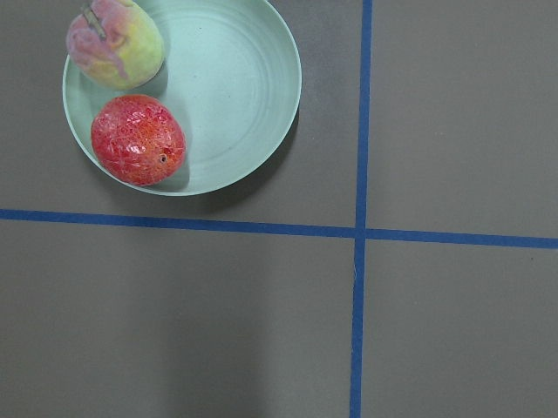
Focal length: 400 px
Please compute the straight-line distance between the spot at (x=507, y=304) and the spot at (x=153, y=221). [millimeters] Leave out the unit.
Answer: 352
Please compute the straight-line distance between the spot at (x=449, y=223) and the spot at (x=526, y=216). [millimeters] Leave out the unit.
Answer: 76
Please compute the straight-line distance between the spot at (x=82, y=42) and the spot at (x=342, y=193). [millimeters] Leave out the unit.
Answer: 271
From the camera, how far is the spot at (x=526, y=277), in millimeters? Leave out the unit.
Answer: 387
I'd like the distance from the camera to the spot at (x=526, y=216). [millimeters] Leave out the unit.
Answer: 395
